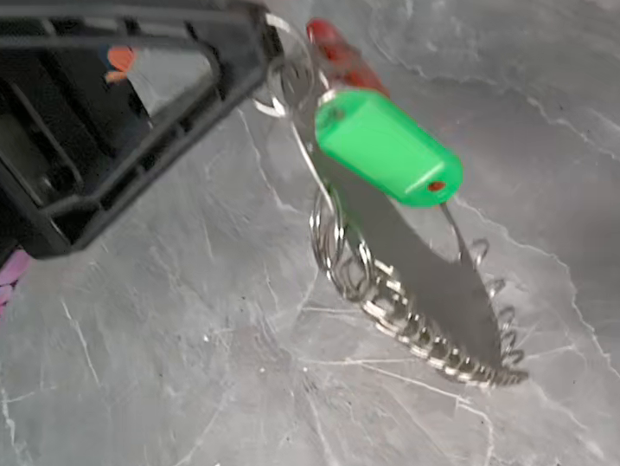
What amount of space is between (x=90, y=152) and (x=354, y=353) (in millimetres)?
268

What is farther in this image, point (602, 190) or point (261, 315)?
point (261, 315)

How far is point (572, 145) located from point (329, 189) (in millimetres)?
296

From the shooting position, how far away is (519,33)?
0.463 metres

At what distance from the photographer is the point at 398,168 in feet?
0.496

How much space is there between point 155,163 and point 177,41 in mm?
33

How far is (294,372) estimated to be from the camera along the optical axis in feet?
1.413

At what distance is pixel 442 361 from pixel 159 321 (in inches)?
16.22

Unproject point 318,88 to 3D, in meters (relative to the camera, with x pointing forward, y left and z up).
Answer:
(0.161, -0.004, 0.034)

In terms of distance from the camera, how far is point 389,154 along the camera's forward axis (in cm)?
15.1

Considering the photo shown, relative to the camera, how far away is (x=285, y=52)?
0.526 feet

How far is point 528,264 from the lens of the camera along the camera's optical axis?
1.203 feet

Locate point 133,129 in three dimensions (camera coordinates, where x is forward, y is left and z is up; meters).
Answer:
(0.183, 0.048, 0.026)

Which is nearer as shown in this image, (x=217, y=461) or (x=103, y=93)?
(x=103, y=93)

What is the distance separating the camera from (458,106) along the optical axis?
463 millimetres

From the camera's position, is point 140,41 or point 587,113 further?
point 587,113

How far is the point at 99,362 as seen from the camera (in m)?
0.555
